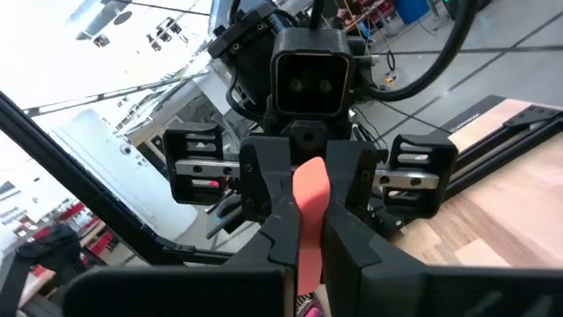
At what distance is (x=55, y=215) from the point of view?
3764 millimetres

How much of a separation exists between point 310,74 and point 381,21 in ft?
20.744

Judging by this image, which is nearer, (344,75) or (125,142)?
(344,75)

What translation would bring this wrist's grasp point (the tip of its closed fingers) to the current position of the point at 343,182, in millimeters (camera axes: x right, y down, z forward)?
(22, -6, 43)

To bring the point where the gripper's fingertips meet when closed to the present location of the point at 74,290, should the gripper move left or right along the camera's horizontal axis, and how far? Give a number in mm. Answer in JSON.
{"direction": "left", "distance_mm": 36}

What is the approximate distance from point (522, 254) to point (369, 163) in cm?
35.0

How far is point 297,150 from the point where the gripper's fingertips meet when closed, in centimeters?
8.1

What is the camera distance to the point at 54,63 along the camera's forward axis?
3.351 m

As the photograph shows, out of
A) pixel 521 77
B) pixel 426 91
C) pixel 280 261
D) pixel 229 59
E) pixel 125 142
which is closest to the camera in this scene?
pixel 280 261

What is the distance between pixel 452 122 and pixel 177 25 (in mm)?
4328

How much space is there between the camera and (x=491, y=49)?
2822mm

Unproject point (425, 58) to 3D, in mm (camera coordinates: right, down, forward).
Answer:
(1935, -1364, 3826)

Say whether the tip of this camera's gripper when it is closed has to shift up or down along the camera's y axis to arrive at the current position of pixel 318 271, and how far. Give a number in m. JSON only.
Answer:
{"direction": "down", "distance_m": 0.022}

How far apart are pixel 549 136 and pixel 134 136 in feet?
15.672

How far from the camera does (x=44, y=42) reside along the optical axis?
3.197 m

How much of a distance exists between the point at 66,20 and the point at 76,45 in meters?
0.320

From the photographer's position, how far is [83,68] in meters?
3.659

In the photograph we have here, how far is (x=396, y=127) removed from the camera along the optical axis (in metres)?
2.870

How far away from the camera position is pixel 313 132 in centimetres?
18.2

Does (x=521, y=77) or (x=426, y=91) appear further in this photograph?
(x=426, y=91)

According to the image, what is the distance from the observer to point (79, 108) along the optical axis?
146.23 inches

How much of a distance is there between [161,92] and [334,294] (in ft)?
16.617

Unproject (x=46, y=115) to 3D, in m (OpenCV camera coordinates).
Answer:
(-2.883, -0.538, 3.462)

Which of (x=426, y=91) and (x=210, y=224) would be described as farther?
(x=426, y=91)

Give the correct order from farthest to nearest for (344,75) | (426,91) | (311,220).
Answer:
(426,91)
(344,75)
(311,220)

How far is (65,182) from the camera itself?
1.607 feet

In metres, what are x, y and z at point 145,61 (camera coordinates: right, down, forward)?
(-2.085, -1.509, 4.349)
